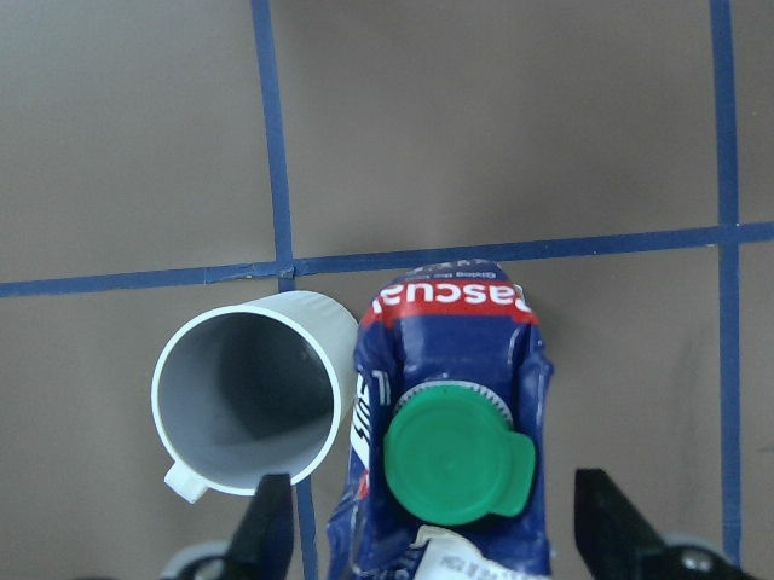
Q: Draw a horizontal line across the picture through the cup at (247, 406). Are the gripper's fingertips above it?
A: no
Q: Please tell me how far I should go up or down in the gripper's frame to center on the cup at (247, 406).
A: down by 2.4 cm
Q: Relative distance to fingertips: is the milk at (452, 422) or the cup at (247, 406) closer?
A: the milk
